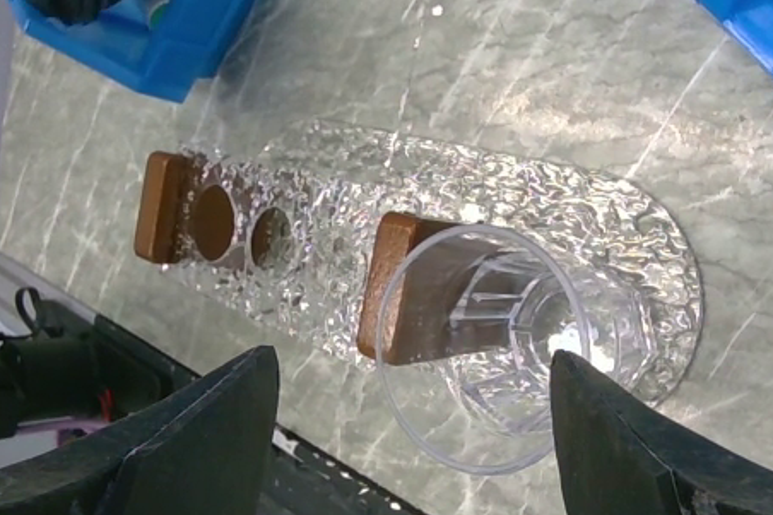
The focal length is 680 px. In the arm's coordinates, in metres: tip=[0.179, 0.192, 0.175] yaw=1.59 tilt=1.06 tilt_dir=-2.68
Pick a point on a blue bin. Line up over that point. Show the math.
Blue bin: at (158, 62)
Going straight down, the gripper lands at: (666, 333)
Offset right in the picture ≈ -0.290 m
Offset up in the picture ≈ 0.160 m
Picture right, in the arm's axes = (cos(yaw), sin(yaw)) = (cos(1.59), sin(1.59)) = (-0.019, 1.000)
Picture up, in the arm's axes = (-sin(yaw), cos(yaw)) = (-1.000, -0.019)
Move = offset right × picture right + offset up × picture up = -0.290 × (-0.019, 1.000) + 0.160 × (-1.000, -0.019) = (-0.154, -0.293) m
Target = tip + move = (0.179, 0.192) + (-0.154, -0.293) = (0.025, -0.101) m
Distance to move = √((-0.154)² + (-0.293)²) = 0.331 m
Lined up before the move (within 0.02 m)? 0.331 ≥ 0.02, so no
